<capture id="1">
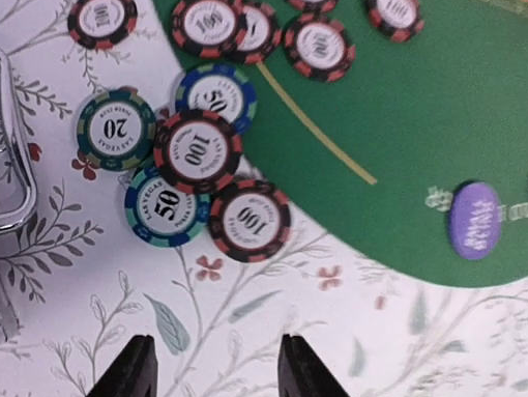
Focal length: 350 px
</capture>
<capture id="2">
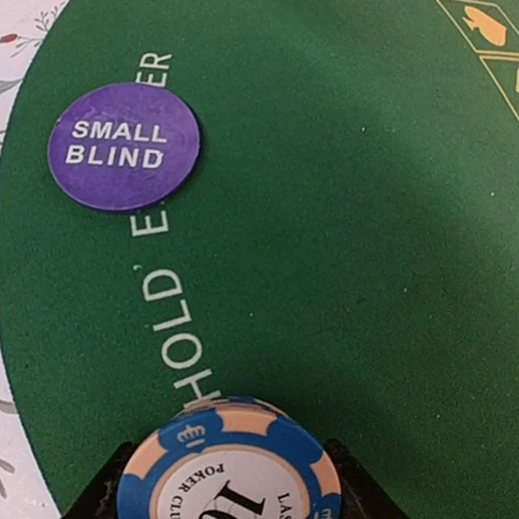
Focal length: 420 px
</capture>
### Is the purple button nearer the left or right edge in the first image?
right

